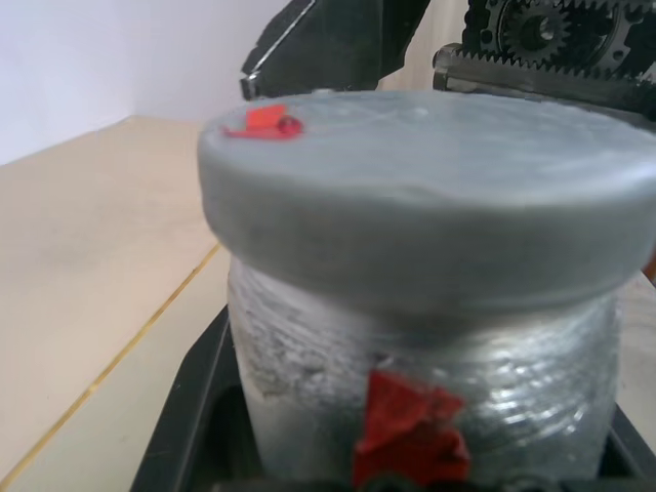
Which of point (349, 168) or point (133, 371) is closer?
point (349, 168)

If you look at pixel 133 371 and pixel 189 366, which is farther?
pixel 133 371

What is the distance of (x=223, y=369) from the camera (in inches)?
2.64

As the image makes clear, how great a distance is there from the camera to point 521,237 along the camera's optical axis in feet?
0.22

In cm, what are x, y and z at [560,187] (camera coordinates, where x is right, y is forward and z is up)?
(3.9, 6.7, 1.0)

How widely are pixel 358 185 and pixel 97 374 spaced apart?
25.4 cm

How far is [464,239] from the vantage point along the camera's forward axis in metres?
0.07

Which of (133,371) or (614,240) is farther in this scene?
(133,371)

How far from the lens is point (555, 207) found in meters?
0.07

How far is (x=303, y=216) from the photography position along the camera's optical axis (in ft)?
0.22

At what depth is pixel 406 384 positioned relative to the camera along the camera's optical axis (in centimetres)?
6.2

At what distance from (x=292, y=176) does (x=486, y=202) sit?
33 mm

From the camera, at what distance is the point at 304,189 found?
0.07 meters

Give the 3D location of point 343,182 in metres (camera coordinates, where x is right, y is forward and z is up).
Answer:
(0.003, 0.068, 0.011)

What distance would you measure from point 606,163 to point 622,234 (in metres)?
0.01

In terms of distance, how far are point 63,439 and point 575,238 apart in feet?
0.85

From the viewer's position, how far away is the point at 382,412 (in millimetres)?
62
